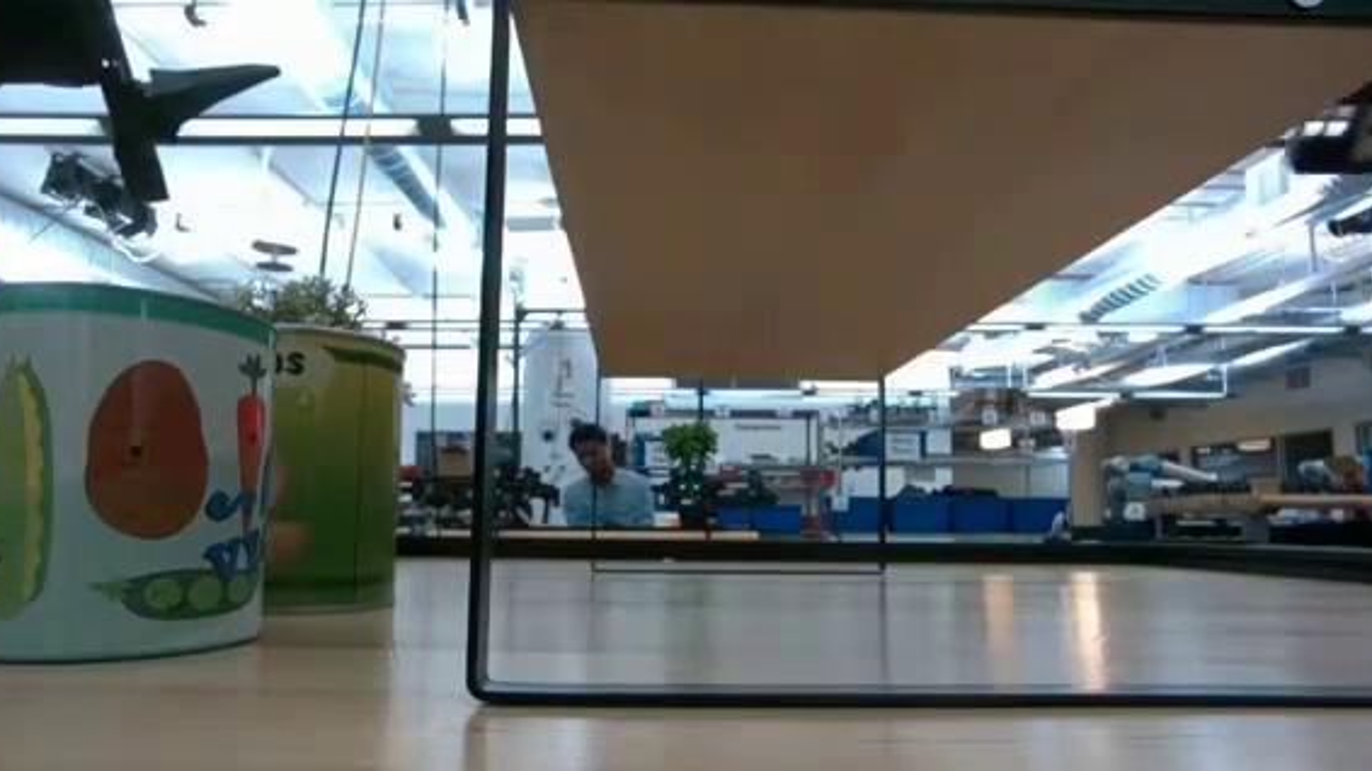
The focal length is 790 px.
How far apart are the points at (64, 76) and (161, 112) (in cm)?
4.6
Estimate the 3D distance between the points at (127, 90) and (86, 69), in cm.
3.4
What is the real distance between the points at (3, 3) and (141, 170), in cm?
9.3
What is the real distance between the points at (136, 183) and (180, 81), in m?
0.065
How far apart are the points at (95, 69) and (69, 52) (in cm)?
2.0
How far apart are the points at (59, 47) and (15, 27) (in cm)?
1.8
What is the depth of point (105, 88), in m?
0.447
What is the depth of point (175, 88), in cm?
45.2
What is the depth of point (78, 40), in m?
0.412
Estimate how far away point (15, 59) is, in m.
0.406
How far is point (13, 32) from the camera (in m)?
0.398
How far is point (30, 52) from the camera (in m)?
0.406
